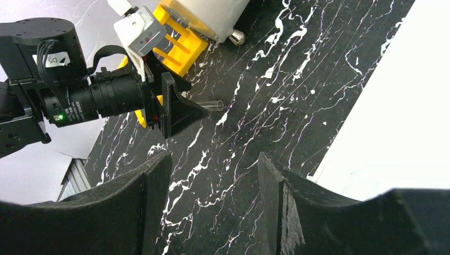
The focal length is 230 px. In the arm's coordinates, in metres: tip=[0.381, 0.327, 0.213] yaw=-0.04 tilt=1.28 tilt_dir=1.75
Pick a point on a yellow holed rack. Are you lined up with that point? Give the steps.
Yellow holed rack: at (189, 45)
Where the gripper would land if lowered straight down: (307, 182)
Offset right in the picture ≈ -0.196 m
Offset up in the picture ≈ 0.290 m
Picture right, in the arm's axes = (cos(yaw), sin(yaw)) = (cos(-0.04), sin(-0.04)) = (0.999, -0.040)
Picture up, in the arm's axes = (-sin(yaw), cos(yaw)) = (0.040, 0.999)
Move = offset right × picture right + offset up × picture up = -0.196 × (0.999, -0.040) + 0.290 × (0.040, 0.999) = (-0.184, 0.298) m
Goal = tip + move = (0.381, 0.327) + (-0.184, 0.298) = (0.197, 0.625) m
Distance to move = √((-0.184)² + 0.298²) = 0.350 m
Lined up (within 0.02 m)? 0.350 ≥ 0.02, so no
